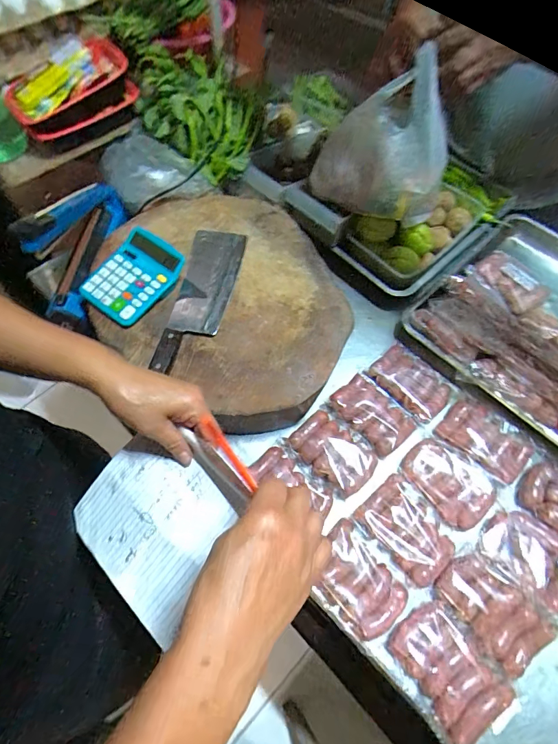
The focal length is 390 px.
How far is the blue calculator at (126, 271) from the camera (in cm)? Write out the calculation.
Edge pixels: (167, 242), (101, 313)
Actual size ≈ 15.7 cm
Size in pixels = √((167 - 101)² + (313 - 242)²) = 97 px
Distance = focal length × actual size / size in pixels = 390 × 15.7 / 97 = 63.1 cm
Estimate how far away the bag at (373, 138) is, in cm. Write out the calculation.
Edge pixels: (418, 48), (417, 223)
Actual size ≈ 29.1 cm
Size in pixels = √((418 - 417)² + (223 - 48)²) = 175 px
Distance = focal length × actual size / size in pixels = 390 × 29.1 / 175 = 64.9 cm
